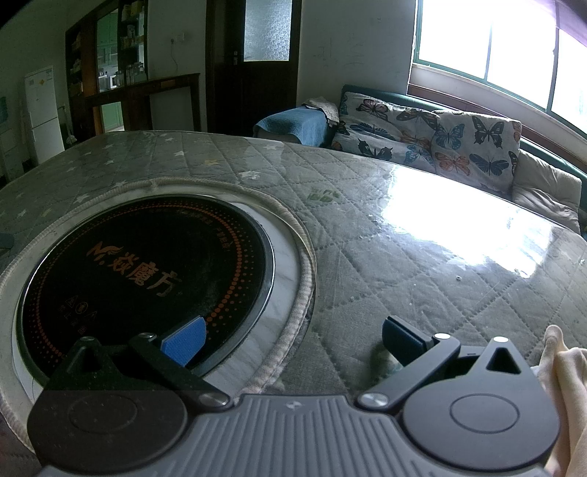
From the camera, how far is pixel (135, 116) in inches?
Answer: 92.0
Tell me the distance from the camera to pixel (269, 94). I need it in inches.
Answer: 81.9
which is deeper pixel (305, 237) or pixel (256, 291)
Answer: pixel (305, 237)
Is pixel (95, 312) nearer to the point the photo was taken from than pixel (410, 107)? (yes/no)
Answer: yes
Does pixel (259, 281) fall at a range of less than 10 inches from the camera? (yes/no)
Answer: yes
How far is it from pixel (95, 312) over to pixel (256, 291) in inches?
Answer: 4.8
From pixel (135, 116), how far is pixel (269, 94) in inches?
Answer: 61.4
What is the true 3D distance from pixel (305, 237) to pixel (410, 107) in inches?
Answer: 62.6
